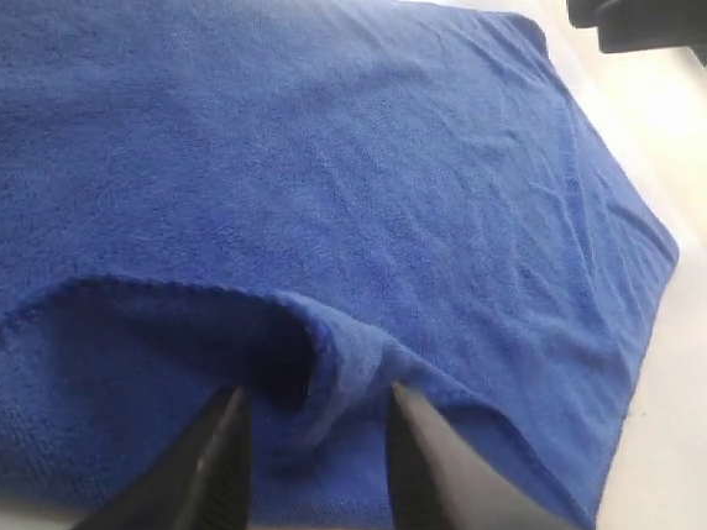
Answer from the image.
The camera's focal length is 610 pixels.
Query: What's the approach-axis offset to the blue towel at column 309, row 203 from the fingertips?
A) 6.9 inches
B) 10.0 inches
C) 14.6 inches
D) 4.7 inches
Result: D
